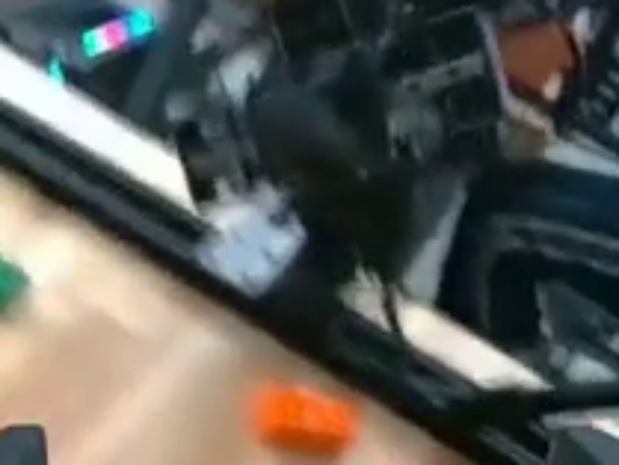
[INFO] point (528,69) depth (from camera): 1823mm
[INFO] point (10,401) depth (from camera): 529mm
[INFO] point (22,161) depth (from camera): 730mm
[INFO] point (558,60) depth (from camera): 1816mm
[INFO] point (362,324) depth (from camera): 747mm
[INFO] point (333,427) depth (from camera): 618mm
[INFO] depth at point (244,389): 647mm
